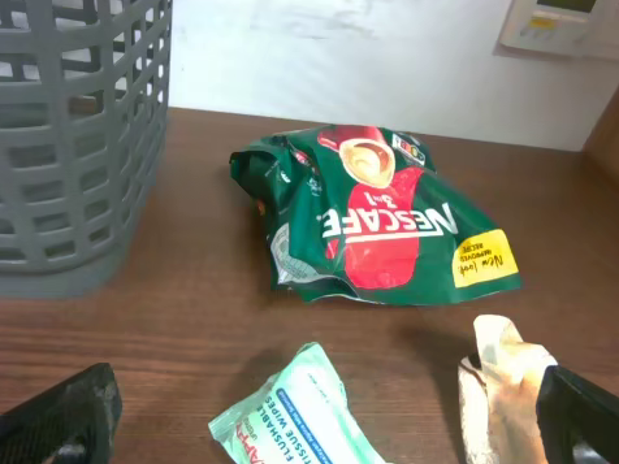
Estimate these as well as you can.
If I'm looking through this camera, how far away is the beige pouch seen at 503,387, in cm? 24.8
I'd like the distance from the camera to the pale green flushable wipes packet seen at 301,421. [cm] 21.3
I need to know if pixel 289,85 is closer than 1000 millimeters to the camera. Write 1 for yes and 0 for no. 1
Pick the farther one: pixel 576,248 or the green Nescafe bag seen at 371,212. pixel 576,248
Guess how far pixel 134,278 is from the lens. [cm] 32.7
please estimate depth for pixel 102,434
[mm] 91
